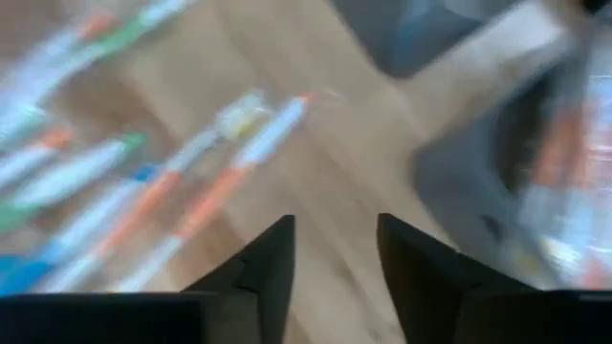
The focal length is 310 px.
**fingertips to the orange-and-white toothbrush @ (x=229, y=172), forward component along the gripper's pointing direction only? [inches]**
3.0 inches

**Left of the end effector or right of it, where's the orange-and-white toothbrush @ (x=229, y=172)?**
Left

